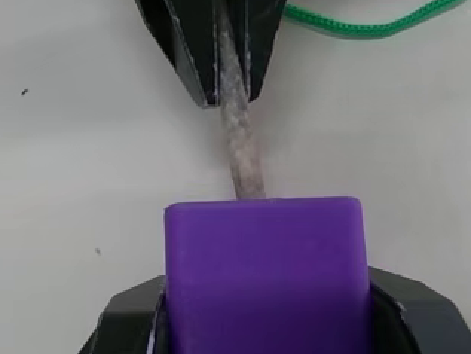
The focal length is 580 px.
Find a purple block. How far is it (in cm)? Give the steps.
Location: (266, 274)
Edges: (168, 306), (369, 298)
Span in pixels = sqrt((369 - 168)^2 + (306 - 298)^2) = 201 px
True span ≈ 2.8 cm
Depth = focal length * true span / span in pixels = 580 * 2.8 / 201 = 8.1 cm
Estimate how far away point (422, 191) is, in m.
0.109
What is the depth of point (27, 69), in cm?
12.3
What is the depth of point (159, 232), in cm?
11.0
